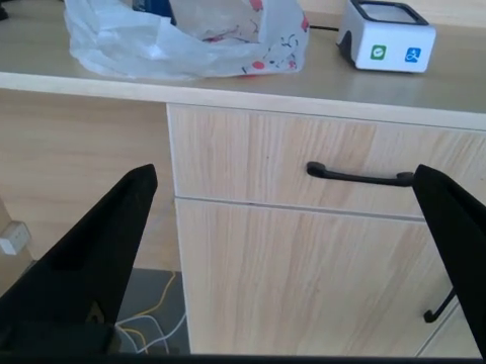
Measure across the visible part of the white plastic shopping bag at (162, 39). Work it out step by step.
True span ≈ 28.7 cm
Edges: (69, 39), (308, 39)
Span in pixels = 308 - 69 = 239 px
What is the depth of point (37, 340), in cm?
6.3
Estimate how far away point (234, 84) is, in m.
0.35
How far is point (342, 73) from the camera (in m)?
0.41
